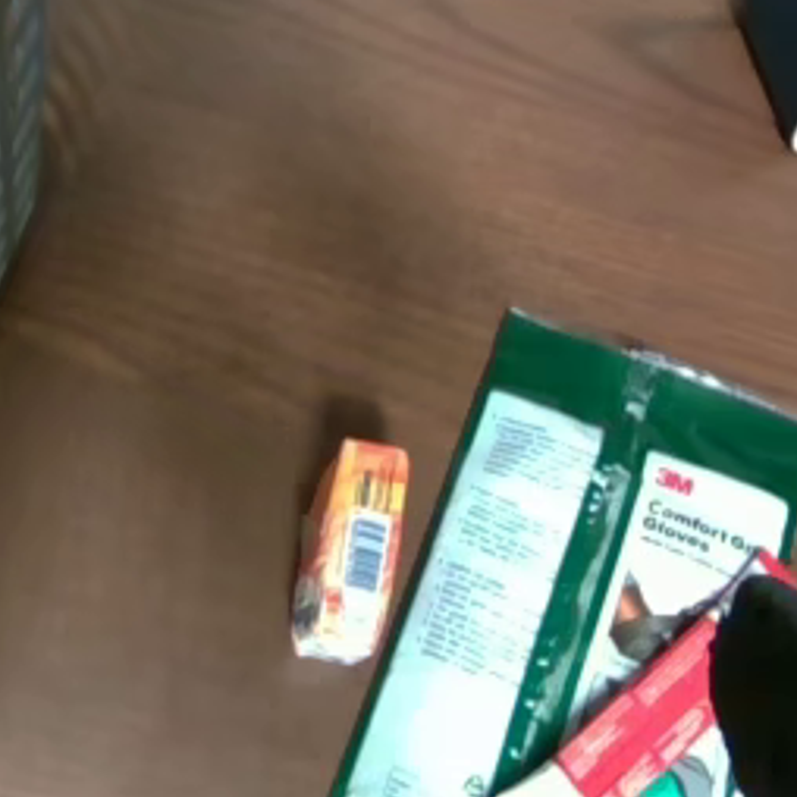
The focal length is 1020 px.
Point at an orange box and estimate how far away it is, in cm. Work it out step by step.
Pixel: (349, 556)
Edges: (333, 661), (367, 444)
Size in pixels = √((367 − 333)² + (661 − 444)²) = 220 px
Physical size ≈ 7.8 cm
Distance from the camera = focal length × physical size ÷ size in pixels = 1020 × 7.8 ÷ 220 = 36.2 cm
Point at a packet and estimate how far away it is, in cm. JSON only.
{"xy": [629, 469], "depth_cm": 42.4}
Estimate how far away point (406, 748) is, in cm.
37.5
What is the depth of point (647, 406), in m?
0.438
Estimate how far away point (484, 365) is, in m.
0.459
